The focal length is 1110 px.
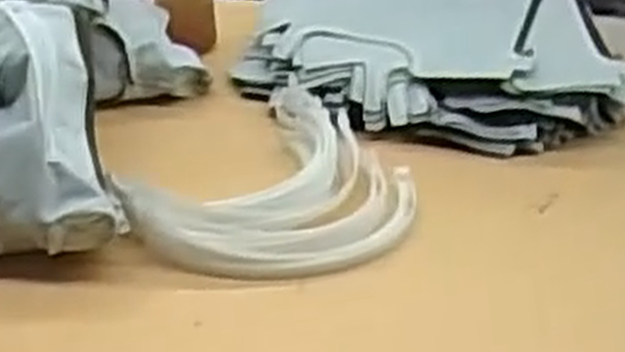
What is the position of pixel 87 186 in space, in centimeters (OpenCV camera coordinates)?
(-15.3, 0.7, 75.6)

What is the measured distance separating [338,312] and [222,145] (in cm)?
29.1

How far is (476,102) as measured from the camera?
0.980m

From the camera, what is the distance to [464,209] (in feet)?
2.860

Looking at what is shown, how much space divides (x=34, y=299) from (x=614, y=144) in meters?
0.529

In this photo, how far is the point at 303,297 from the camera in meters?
0.758

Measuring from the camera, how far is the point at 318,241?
0.817m

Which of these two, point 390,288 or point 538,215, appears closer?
point 390,288

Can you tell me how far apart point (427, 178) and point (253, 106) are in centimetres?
21.4

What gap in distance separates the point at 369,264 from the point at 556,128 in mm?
266

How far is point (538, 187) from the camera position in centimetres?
91.0

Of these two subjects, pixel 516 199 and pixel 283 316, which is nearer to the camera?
pixel 283 316

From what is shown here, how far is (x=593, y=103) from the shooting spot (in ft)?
3.215

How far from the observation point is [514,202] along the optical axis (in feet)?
2.918

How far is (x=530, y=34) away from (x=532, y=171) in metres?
0.163

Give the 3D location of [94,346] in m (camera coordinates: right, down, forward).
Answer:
(-0.138, 0.108, 0.705)

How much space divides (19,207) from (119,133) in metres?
0.253

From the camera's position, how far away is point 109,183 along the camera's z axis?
80.2 centimetres

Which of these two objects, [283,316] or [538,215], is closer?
[283,316]

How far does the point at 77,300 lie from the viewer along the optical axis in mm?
739

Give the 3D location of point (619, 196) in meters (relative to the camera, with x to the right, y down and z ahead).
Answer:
(0.248, 0.016, 0.894)
